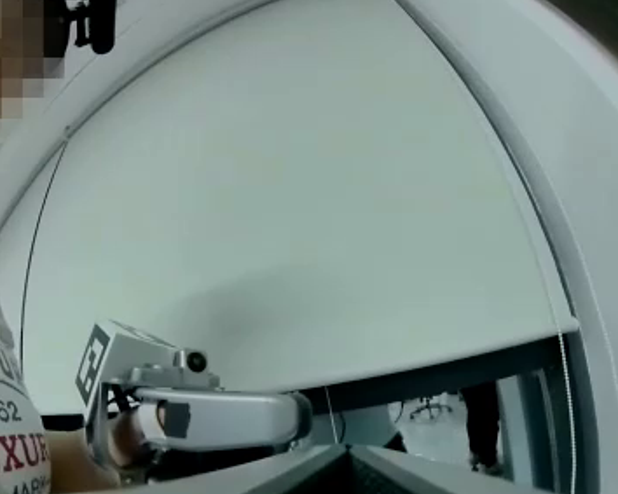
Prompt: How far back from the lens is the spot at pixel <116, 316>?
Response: As far as I can tell, the spot at pixel <116, 316> is 49 centimetres from the camera.

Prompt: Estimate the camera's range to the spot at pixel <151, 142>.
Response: The camera sees the spot at pixel <151, 142> at a depth of 61 centimetres.

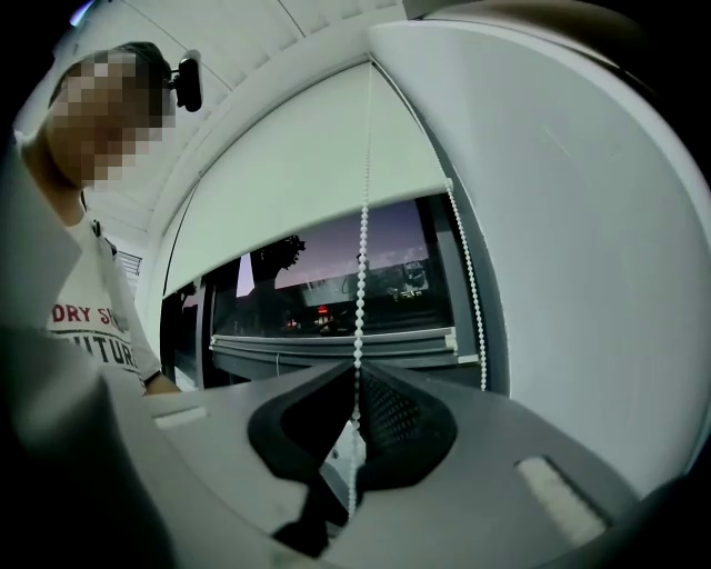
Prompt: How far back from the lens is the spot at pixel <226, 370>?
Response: As far as I can tell, the spot at pixel <226, 370> is 45 centimetres from the camera.

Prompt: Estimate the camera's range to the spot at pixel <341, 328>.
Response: The camera sees the spot at pixel <341, 328> at a depth of 33 centimetres.

